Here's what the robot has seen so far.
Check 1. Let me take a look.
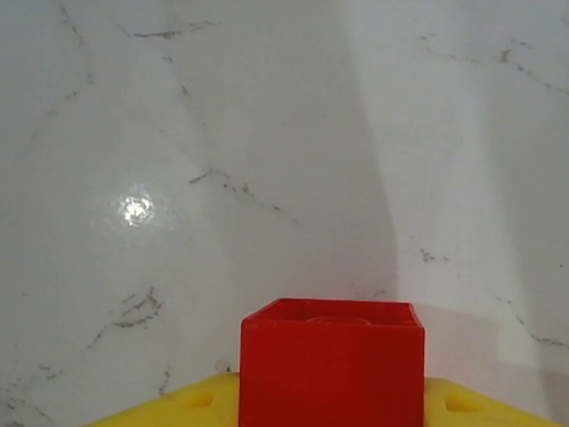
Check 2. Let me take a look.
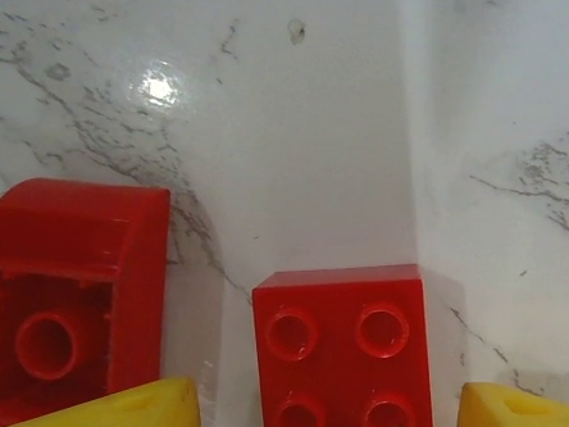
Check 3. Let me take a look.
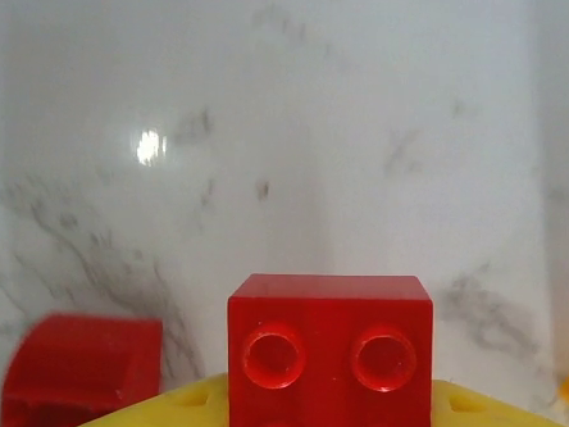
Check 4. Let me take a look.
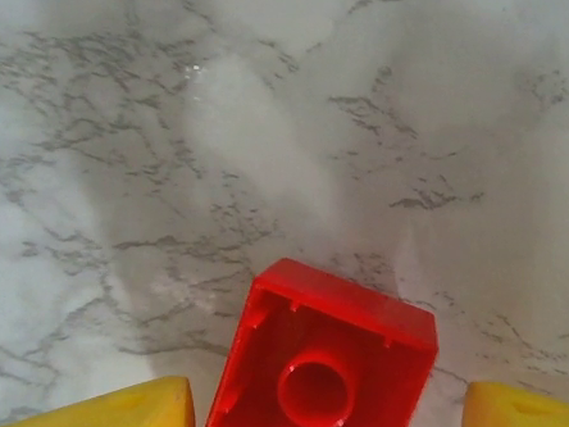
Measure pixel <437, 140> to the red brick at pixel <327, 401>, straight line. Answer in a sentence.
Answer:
A straight line from pixel <437, 140> to the red brick at pixel <327, 401> would be 5.2 centimetres long.
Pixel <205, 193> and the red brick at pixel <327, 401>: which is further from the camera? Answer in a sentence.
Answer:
For pixel <205, 193> versus the red brick at pixel <327, 401>, the deeper object is pixel <205, 193>.
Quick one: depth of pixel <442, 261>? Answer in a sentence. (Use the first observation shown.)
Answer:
Pixel <442, 261> sits 11.6 centimetres from the camera.
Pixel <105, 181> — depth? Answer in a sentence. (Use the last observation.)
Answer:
The z-distance from the camera to pixel <105, 181> is 11.3 centimetres.
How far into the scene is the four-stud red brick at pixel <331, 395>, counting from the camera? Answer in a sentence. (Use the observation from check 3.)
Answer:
From where the picture was taken, the four-stud red brick at pixel <331, 395> is about 7.3 centimetres away.
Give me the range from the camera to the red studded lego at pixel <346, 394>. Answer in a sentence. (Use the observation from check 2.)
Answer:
The z-distance from the camera to the red studded lego at pixel <346, 394> is 8.9 centimetres.
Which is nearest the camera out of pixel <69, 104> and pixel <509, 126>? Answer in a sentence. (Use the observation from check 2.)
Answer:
Between pixel <69, 104> and pixel <509, 126>, the one closer to the camera is pixel <509, 126>.
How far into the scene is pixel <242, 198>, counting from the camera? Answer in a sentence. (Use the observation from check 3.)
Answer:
The distance from the camera to pixel <242, 198> is 13.9 centimetres.
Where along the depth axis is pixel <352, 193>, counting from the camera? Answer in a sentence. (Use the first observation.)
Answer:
The z-distance from the camera to pixel <352, 193> is 12.1 centimetres.
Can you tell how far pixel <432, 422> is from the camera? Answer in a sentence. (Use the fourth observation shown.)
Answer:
The distance from the camera to pixel <432, 422> comes out to 10.0 centimetres.
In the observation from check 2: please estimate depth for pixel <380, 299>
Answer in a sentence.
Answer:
From the look of it, pixel <380, 299> is 8.7 centimetres from the camera.
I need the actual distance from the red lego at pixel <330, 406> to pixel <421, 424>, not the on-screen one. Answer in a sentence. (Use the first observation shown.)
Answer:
The distance from the red lego at pixel <330, 406> to pixel <421, 424> is 1.5 centimetres.
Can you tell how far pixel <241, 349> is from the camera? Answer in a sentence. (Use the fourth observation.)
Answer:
The depth at pixel <241, 349> is 8.5 centimetres.
